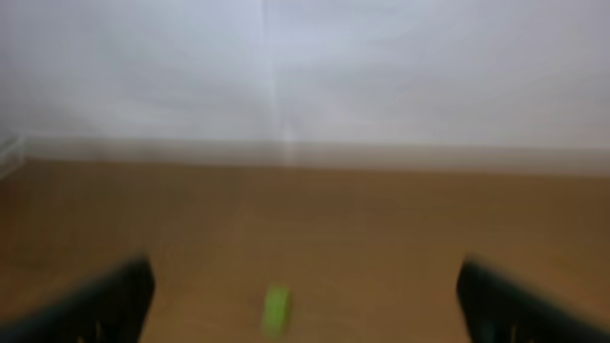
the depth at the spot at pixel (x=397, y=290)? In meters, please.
0.421 meters.
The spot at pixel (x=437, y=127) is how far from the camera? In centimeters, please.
58.5 centimeters.
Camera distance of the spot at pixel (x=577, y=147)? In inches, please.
21.9 inches.
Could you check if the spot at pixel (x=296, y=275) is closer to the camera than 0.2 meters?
No.
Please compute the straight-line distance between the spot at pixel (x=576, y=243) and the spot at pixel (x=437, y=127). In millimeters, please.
276 millimeters.
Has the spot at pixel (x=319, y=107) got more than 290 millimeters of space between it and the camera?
Yes.
